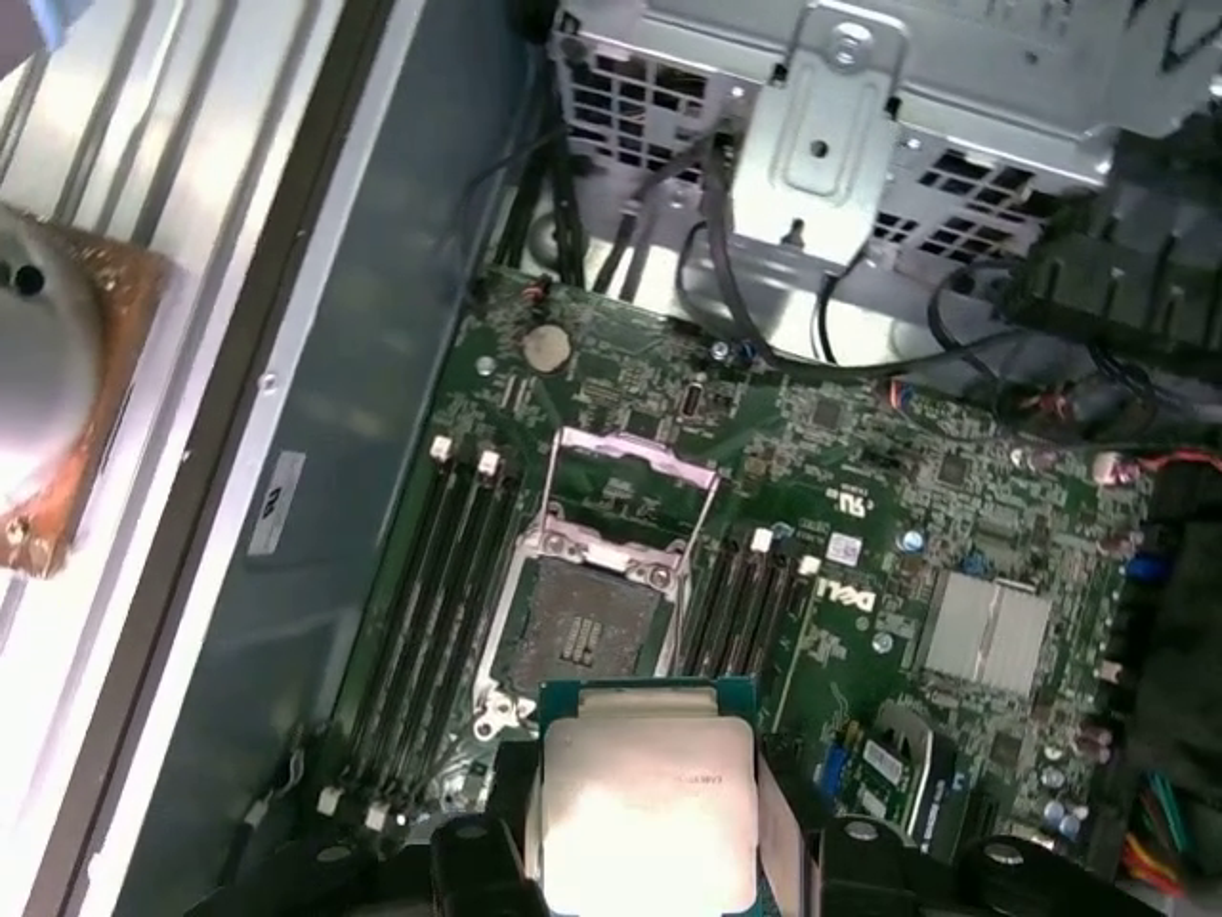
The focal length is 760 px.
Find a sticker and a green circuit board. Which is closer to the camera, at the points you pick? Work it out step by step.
Sticker: pixel (273, 511), depth ≈ 21.3 cm
Green circuit board: pixel (892, 507), depth ≈ 32.1 cm
Compare the depths: 21.3 < 32.1
Closer to the camera: sticker
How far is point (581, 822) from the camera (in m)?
0.146
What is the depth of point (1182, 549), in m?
0.294
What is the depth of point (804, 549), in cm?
31.5
